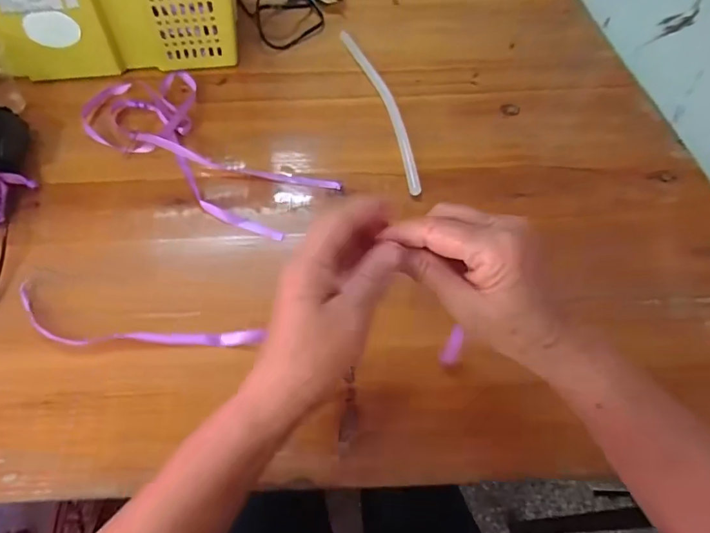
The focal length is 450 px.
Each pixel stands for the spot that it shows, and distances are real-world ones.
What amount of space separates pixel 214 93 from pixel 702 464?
0.57 metres

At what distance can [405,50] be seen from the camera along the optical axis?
0.62 meters

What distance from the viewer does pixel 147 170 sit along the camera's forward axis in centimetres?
47.7

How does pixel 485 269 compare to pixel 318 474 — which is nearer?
pixel 485 269

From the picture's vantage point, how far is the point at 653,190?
48.9cm

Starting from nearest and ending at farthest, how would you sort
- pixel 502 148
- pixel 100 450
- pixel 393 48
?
pixel 100 450 < pixel 502 148 < pixel 393 48

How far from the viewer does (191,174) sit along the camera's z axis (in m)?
0.47

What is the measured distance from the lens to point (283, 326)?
243 millimetres

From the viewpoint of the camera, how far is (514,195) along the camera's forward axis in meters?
0.49

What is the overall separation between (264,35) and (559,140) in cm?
41.3

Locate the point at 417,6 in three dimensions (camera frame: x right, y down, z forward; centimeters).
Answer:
(9.2, -39.0, 69.1)

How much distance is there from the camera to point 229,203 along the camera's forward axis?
45.4 cm

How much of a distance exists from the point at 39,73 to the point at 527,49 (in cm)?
65.6

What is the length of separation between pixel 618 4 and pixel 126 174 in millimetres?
828

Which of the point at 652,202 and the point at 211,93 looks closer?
the point at 652,202

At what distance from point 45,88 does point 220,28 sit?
0.816 ft

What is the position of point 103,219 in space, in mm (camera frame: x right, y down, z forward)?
(-256, -48, 435)

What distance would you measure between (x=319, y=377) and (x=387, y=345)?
16.6 cm

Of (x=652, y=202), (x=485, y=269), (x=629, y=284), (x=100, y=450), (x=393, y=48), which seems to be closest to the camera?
(x=485, y=269)

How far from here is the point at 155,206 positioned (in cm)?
44.7

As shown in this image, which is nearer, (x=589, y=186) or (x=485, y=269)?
(x=485, y=269)

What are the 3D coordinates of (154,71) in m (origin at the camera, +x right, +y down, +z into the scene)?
(-0.269, -0.261, 0.580)

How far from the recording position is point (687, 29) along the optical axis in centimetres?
76.0
